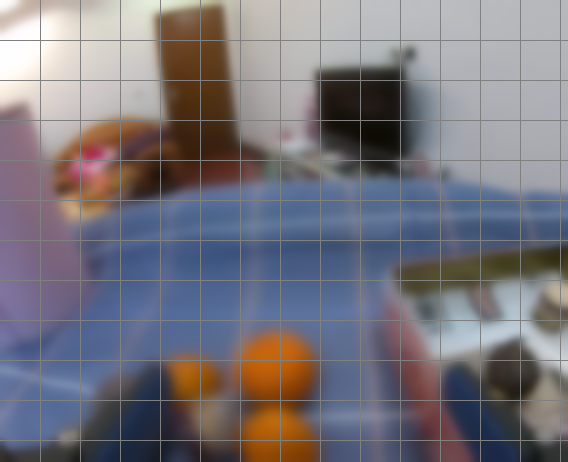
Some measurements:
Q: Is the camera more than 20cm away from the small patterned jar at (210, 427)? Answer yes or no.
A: No
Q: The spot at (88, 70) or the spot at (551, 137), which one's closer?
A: The spot at (551, 137)
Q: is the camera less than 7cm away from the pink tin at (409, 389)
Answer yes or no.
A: No
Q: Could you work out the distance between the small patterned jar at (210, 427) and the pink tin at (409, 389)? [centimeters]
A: 11cm
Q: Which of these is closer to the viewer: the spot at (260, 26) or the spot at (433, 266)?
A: The spot at (433, 266)
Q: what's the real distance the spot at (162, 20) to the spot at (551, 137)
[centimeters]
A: 423cm
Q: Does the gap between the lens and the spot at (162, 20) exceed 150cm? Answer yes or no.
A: Yes
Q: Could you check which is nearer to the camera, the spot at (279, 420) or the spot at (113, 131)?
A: The spot at (279, 420)
